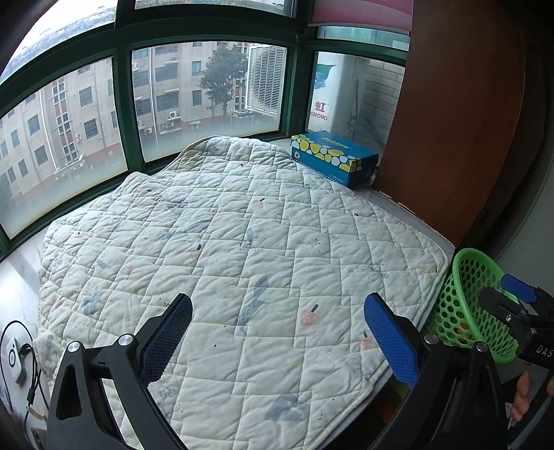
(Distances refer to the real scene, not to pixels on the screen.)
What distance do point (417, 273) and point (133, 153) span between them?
77.6 cm

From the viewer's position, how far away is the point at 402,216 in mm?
476

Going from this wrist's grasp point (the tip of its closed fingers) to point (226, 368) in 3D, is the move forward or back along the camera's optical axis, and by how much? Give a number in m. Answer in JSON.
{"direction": "forward", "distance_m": 0.087}

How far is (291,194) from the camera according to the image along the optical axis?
0.49m

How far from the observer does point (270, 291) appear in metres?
0.30

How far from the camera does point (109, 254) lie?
31.9cm

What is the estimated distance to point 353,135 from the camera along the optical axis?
3.410ft

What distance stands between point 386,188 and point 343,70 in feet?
2.22

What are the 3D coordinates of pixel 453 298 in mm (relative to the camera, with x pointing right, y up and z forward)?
(311, -111, 266)

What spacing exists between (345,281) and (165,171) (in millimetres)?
557

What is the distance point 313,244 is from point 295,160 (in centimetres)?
36.2

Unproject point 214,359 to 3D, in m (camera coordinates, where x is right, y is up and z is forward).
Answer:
(-0.076, -0.153, 0.224)

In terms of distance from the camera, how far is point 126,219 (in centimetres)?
39.4

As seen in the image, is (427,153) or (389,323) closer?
(389,323)

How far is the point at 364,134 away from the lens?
1082mm

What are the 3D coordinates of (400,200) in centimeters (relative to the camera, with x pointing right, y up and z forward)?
(33.6, 9.4, 50.5)

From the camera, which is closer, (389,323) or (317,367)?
(389,323)

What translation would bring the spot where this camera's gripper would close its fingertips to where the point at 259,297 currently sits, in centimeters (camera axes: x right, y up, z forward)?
(-2.4, -5.4, 16.6)

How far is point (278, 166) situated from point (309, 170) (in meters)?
0.09

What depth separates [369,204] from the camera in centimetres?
49.1

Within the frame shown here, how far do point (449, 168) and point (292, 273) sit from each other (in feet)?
1.43

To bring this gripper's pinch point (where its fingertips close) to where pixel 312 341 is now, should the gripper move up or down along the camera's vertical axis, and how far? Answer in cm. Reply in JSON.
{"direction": "down", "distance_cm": 10.4}

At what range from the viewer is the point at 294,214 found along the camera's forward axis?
1.431ft

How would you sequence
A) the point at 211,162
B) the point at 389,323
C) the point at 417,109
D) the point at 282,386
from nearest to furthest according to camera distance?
the point at 389,323, the point at 282,386, the point at 417,109, the point at 211,162

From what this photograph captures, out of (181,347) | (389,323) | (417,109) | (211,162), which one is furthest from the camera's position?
(211,162)

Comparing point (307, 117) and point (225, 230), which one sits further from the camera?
point (307, 117)

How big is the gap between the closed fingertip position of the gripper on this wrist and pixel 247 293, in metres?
0.18
